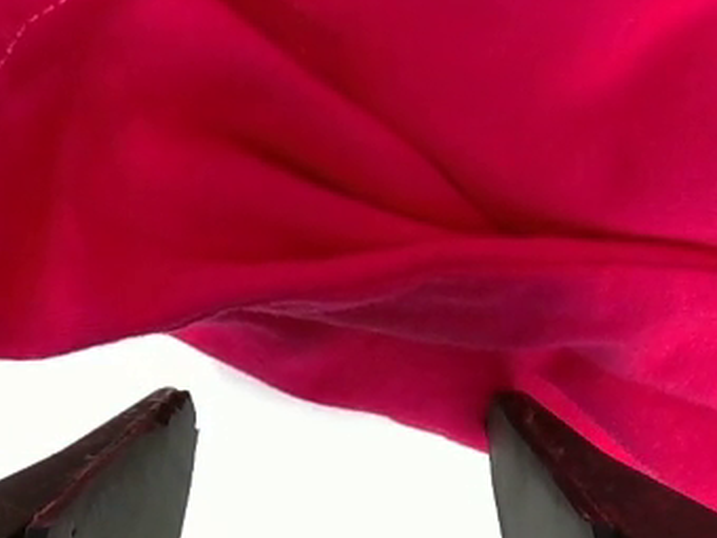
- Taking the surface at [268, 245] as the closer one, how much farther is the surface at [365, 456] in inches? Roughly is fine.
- 3in
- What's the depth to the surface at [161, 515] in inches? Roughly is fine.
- 5in
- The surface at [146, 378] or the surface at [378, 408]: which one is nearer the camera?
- The surface at [378, 408]
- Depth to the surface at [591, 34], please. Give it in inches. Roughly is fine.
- 4in
